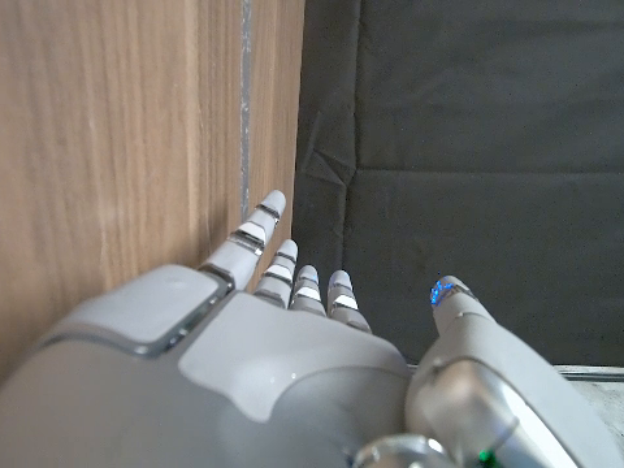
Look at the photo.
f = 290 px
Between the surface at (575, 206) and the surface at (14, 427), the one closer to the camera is the surface at (14, 427).
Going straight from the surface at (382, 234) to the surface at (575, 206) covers 0.335 metres.
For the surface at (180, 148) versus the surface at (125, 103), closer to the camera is the surface at (125, 103).
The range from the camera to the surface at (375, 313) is 0.566 metres.
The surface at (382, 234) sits 0.520 metres from the camera.
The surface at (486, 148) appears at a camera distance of 0.462 metres.
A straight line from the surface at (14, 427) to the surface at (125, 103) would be 0.098 metres long.
